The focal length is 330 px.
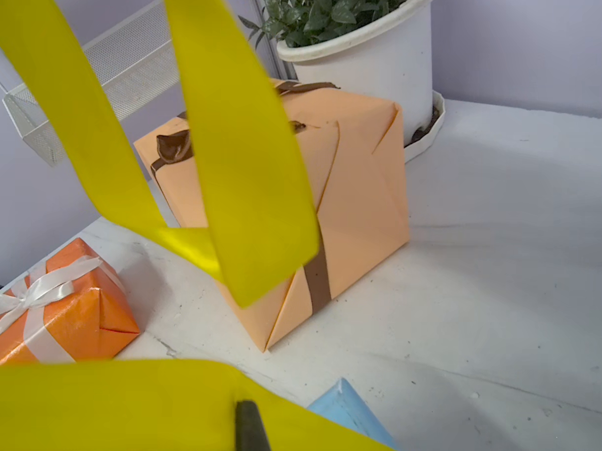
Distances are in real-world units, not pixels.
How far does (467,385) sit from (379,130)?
16.5 cm

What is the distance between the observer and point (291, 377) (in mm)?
266

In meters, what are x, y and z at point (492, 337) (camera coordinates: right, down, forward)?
(0.124, 0.070, 0.254)

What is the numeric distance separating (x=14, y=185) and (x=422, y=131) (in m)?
0.636

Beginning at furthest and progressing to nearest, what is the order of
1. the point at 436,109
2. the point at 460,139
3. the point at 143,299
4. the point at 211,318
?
1. the point at 436,109
2. the point at 460,139
3. the point at 143,299
4. the point at 211,318

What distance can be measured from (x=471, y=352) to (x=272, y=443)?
0.192 m

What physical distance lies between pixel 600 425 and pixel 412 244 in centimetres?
15.3

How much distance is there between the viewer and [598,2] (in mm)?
354

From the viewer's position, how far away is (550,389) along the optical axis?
0.745ft

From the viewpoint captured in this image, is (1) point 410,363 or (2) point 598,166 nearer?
(1) point 410,363

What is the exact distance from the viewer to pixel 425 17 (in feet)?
1.142

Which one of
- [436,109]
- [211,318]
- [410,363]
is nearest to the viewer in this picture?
[410,363]

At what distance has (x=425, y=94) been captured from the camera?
40.3 cm

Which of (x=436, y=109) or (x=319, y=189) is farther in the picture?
(x=436, y=109)

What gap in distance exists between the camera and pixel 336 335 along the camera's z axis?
28.2 centimetres

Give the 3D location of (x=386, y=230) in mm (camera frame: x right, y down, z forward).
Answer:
(66, 4, 294)

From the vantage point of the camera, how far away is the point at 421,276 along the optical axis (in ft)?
0.989

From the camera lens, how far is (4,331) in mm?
272

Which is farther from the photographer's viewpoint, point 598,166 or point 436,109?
point 436,109

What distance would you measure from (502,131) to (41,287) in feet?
1.631

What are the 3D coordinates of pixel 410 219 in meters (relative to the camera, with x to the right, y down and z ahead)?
(0.100, -0.005, 0.347)

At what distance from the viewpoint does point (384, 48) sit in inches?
13.18

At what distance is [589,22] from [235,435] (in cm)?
45.2
